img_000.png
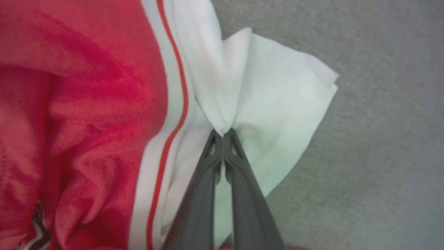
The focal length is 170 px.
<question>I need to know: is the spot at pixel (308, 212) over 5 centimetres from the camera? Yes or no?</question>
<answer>Yes</answer>
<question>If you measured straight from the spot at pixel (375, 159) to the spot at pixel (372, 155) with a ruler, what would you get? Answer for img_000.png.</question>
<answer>Roughly 0.4 centimetres</answer>
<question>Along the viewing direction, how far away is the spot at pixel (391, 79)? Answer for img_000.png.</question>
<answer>Roughly 8.8 centimetres</answer>
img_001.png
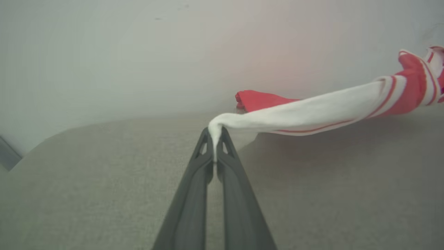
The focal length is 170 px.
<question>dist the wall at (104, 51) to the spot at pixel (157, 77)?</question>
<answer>Roughly 14.9 centimetres</answer>
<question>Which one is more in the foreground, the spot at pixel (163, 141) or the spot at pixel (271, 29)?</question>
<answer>The spot at pixel (163, 141)</answer>
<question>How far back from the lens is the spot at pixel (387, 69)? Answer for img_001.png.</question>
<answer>Roughly 52.3 centimetres</answer>
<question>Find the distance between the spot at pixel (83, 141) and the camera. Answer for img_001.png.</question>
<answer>Roughly 30.3 centimetres</answer>
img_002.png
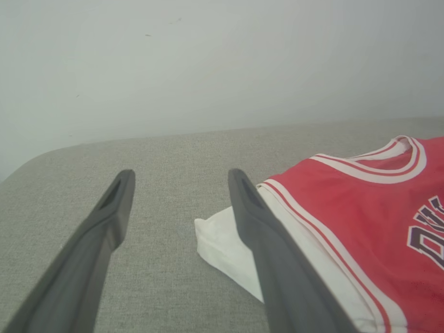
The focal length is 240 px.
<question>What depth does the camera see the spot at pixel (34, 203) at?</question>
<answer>Roughly 28.1 centimetres</answer>
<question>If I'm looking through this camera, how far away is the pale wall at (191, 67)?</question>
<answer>Roughly 54.6 centimetres</answer>
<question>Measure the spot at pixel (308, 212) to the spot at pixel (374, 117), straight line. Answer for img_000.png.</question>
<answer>Roughly 6.8 centimetres</answer>
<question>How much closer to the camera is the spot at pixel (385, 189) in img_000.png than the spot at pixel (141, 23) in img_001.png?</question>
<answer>30.1 centimetres</answer>
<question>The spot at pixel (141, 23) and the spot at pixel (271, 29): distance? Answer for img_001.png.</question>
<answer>Roughly 32.9 centimetres</answer>
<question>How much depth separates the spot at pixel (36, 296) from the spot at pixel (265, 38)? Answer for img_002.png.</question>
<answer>Roughly 48.3 centimetres</answer>
